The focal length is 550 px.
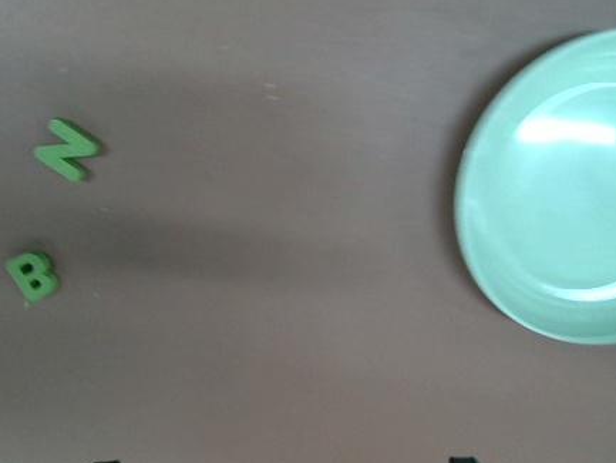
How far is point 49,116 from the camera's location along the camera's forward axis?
1.162 ft

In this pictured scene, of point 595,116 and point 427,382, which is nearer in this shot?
point 595,116

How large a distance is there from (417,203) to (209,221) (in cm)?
13.8

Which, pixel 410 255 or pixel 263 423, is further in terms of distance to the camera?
pixel 263 423

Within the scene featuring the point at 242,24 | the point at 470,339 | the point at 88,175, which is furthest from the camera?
the point at 470,339

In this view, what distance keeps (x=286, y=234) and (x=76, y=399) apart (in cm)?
20.1

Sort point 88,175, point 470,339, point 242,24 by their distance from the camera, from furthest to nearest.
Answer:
point 470,339
point 88,175
point 242,24

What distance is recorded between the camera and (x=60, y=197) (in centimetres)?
36.6

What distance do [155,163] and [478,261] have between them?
0.218 meters

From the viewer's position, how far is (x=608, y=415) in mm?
401

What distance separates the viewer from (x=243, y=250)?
37.3 cm

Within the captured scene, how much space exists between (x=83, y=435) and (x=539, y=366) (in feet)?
1.130

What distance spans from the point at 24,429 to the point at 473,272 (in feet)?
1.140

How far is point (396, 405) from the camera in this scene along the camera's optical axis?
0.400 metres

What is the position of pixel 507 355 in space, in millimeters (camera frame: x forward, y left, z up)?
(390, -144, -90)

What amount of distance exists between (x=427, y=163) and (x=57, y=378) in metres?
0.303

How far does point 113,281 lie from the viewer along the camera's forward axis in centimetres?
38.0

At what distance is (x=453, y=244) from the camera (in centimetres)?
37.1

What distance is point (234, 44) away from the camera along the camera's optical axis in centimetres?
34.3

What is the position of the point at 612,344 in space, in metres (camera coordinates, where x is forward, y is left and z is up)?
(0.387, -0.221, -0.081)

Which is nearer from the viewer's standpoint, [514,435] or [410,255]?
[410,255]

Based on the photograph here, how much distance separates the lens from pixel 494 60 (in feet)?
1.126

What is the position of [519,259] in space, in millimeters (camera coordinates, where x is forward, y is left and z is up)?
(366, -143, -19)
